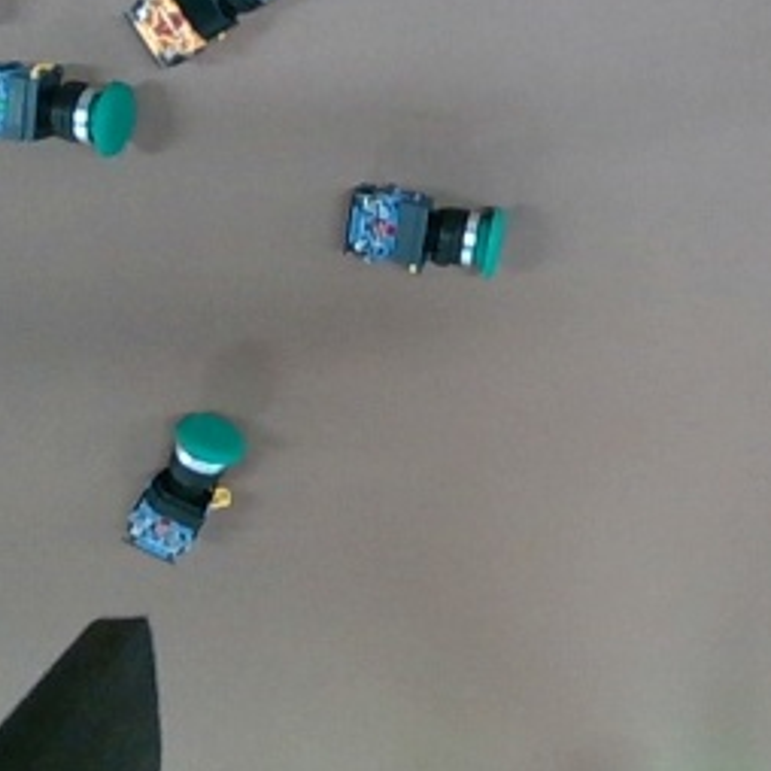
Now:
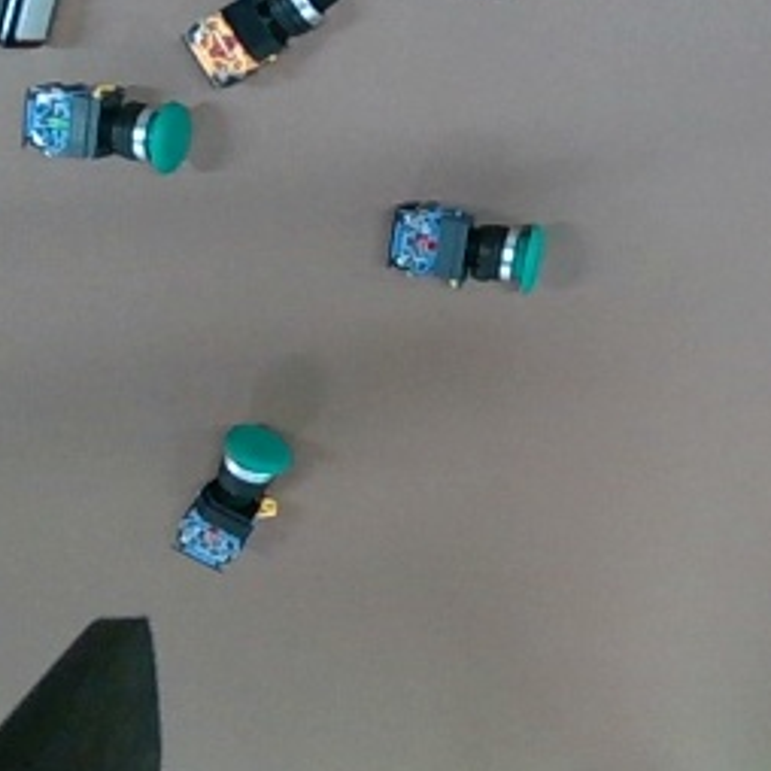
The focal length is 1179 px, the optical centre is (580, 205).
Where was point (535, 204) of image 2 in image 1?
[496, 187]
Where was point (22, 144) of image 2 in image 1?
out of view
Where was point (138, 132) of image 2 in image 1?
[79, 113]
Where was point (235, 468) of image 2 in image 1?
[186, 459]
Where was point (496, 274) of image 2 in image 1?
[456, 259]
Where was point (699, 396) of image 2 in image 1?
[661, 378]
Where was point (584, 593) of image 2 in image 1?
[544, 575]
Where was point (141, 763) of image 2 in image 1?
on the gripper
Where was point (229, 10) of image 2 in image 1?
out of view
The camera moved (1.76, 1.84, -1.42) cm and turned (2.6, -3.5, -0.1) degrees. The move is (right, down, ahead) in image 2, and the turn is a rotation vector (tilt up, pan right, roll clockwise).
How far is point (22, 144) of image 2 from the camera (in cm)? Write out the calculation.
Same point in image 1: out of view, so can't triangulate
Depth by eye ≈ 63.7 cm
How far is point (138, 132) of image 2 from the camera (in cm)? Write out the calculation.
Same point in image 1: (79, 113)
Lens distortion: small
Corrected for the turn = (79, 113) rotated by (-2.6, 3.5, 0.1) degrees = (163, 167)
Shift in y = 167 − 132 = 35 px
Pixels from centre = 167 − 205 = -38 px
Depth = (focal length × move down − pixels from centre × move ahead) ÷ shift = (1179 × 1.84 − (-38) × (-1.42)) ÷ 35 = (2169.36 − 53.96) ÷ 35 = 2115.4 ÷ 35 = 60.4 cm
